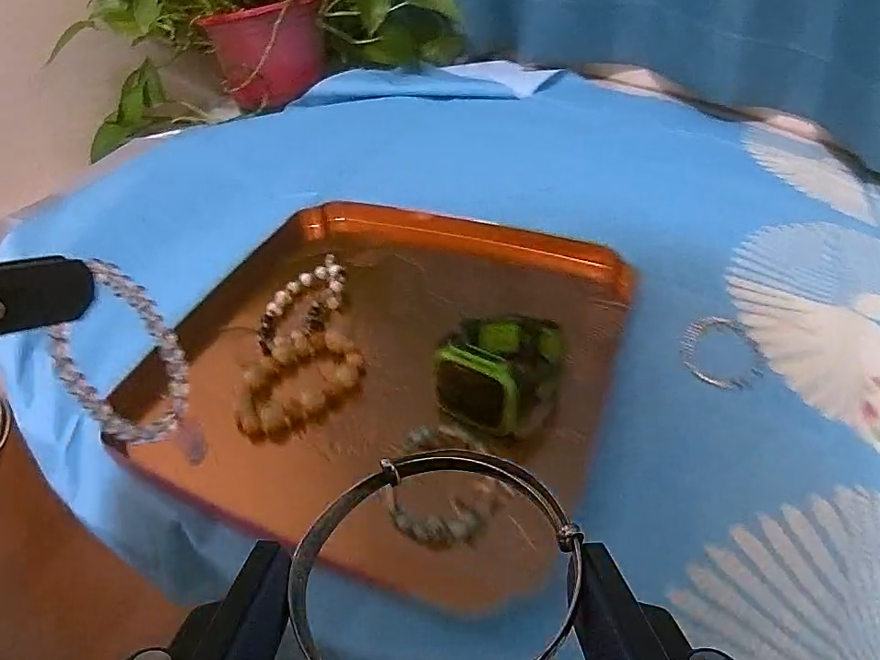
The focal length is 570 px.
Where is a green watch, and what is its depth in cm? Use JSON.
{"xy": [499, 368], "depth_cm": 24.6}
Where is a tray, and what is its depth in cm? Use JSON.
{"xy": [423, 272], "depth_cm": 36.3}
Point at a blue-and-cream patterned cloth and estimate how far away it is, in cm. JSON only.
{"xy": [858, 510], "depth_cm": 22.2}
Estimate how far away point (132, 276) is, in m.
0.374
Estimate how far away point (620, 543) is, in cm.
22.9
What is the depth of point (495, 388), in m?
0.250
